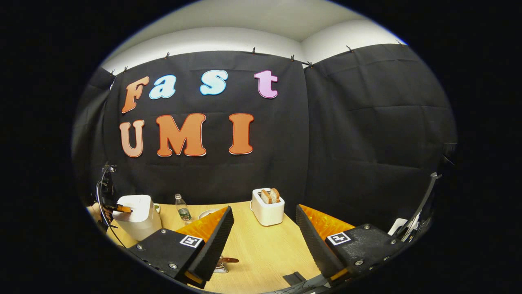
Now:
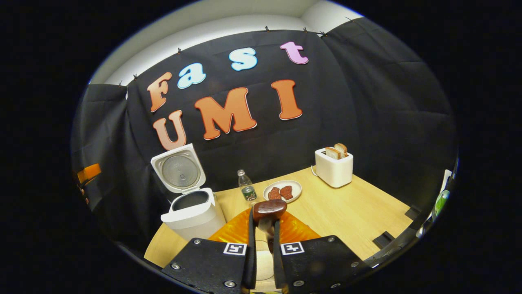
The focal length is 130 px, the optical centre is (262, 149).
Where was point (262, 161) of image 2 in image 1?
[204, 187]
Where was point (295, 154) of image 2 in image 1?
[237, 187]
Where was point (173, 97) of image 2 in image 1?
[142, 105]
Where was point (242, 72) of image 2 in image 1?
[206, 97]
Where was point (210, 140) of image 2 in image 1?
[162, 157]
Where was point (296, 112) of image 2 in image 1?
[246, 149]
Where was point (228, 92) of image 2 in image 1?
[188, 115]
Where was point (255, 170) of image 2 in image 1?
[197, 194]
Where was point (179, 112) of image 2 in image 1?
[142, 122]
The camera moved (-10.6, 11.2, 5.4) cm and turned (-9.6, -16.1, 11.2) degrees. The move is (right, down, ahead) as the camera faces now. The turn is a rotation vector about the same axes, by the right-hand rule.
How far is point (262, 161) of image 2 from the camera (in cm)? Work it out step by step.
Match in image 1: (204, 187)
Lens distortion: too large to triangulate
Estimated depth ≈ 87.0 cm
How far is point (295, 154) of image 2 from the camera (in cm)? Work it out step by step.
Match in image 1: (237, 187)
Lens distortion: too large to triangulate
Estimated depth ≈ 87.6 cm
